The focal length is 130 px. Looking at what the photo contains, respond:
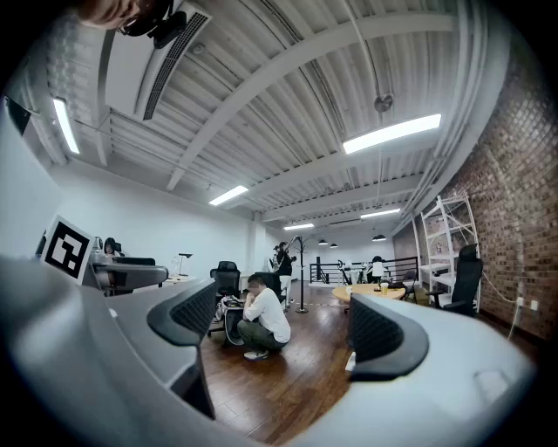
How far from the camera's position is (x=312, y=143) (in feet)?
6.173

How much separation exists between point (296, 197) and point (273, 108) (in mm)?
2603

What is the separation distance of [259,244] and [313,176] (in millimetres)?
3181

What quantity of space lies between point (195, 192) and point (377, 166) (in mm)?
4340

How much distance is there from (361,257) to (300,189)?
14.100ft

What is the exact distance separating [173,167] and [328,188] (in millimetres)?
3611

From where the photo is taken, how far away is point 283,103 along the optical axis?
1276mm

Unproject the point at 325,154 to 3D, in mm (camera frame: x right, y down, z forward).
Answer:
(781, -1130, 2082)

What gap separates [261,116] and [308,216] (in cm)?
449.1

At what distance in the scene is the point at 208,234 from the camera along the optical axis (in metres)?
3.381

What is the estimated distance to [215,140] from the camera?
1.762 metres

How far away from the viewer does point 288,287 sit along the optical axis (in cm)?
278.3

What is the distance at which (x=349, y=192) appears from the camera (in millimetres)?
3178

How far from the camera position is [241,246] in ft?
14.088

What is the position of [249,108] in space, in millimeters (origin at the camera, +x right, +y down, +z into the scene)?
(-380, -1376, 1318)

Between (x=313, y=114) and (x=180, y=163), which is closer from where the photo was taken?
(x=313, y=114)

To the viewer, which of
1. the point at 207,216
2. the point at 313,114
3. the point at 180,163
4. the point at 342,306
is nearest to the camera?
the point at 313,114

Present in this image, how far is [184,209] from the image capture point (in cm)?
287.6

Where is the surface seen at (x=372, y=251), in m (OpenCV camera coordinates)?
(3.939, 1.318, 4.886)

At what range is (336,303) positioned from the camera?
289.5cm

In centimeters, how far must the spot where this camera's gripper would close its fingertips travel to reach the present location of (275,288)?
234.3

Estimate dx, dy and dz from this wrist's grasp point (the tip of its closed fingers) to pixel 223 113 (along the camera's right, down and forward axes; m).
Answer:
(-0.600, -1.187, 1.008)

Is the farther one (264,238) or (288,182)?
(264,238)

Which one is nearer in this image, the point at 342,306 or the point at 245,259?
the point at 342,306

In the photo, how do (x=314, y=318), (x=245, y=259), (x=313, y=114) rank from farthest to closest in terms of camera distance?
(x=245, y=259) → (x=314, y=318) → (x=313, y=114)

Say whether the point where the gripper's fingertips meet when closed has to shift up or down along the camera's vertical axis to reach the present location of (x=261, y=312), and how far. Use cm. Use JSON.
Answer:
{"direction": "down", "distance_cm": 97.1}

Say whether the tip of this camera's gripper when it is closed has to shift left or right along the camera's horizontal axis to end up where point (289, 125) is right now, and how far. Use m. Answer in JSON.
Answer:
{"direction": "right", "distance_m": 0.135}
